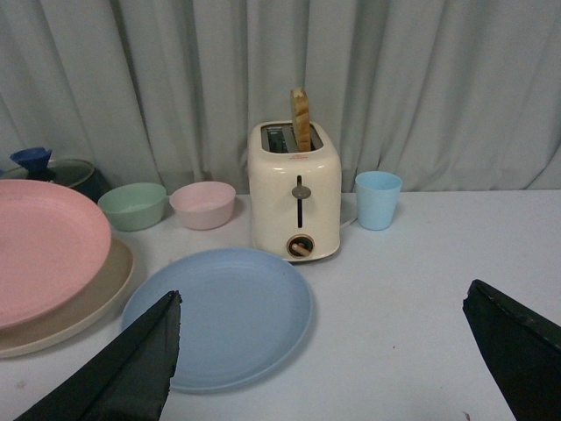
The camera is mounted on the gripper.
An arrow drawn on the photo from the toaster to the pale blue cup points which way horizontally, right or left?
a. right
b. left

a

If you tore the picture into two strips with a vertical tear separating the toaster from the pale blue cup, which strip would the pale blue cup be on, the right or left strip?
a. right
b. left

a

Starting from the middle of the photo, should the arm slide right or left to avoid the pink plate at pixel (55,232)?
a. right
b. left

a

